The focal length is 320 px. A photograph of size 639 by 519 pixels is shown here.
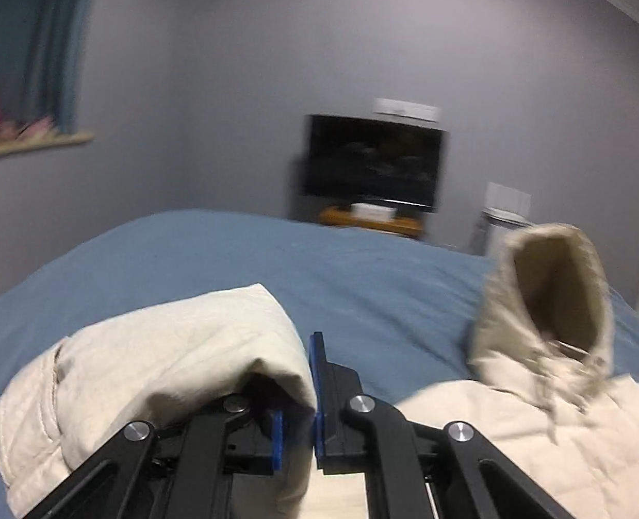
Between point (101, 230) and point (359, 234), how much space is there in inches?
53.82

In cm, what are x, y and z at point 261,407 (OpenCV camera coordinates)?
(-1.5, 3.8, 7.5)

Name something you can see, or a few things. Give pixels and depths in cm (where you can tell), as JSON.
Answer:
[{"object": "dark TV screen", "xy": [374, 161], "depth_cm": 149.9}, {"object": "wall shelf", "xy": [28, 144]}]

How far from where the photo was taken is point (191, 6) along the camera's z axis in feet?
4.885

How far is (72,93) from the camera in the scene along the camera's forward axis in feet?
3.386

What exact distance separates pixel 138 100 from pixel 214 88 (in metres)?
0.469

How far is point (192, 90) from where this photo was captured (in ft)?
5.521

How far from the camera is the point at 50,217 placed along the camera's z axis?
1083 mm

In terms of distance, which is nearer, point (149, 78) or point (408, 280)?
point (408, 280)

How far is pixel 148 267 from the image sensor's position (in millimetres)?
599

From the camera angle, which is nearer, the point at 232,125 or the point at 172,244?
the point at 172,244

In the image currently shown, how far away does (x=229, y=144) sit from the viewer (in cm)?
176.0

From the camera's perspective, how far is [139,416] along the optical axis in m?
0.065

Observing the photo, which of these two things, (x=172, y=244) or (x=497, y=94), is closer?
(x=172, y=244)

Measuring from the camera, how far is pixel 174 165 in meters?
1.848

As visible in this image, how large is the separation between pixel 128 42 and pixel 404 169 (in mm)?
1701

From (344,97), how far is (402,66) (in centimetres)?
37.5

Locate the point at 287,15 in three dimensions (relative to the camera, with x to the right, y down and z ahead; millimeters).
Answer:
(-160, -1437, 1462)
